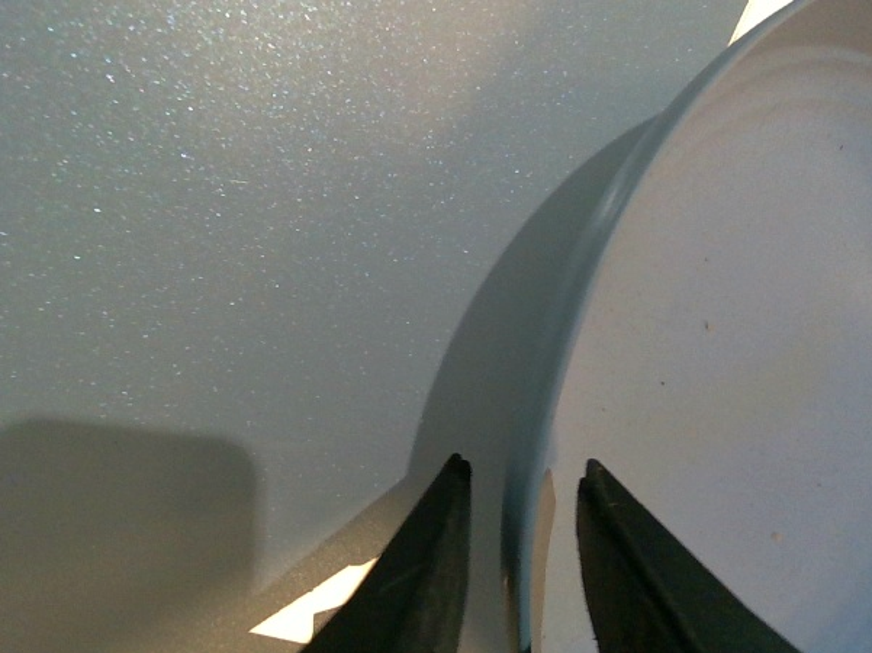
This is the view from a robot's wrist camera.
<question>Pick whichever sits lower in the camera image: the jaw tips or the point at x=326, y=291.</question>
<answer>The jaw tips.</answer>
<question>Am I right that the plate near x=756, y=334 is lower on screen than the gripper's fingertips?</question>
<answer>No.</answer>
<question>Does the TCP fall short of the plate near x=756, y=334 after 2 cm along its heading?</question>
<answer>Yes.</answer>
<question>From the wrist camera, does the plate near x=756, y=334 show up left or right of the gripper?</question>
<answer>Right.</answer>
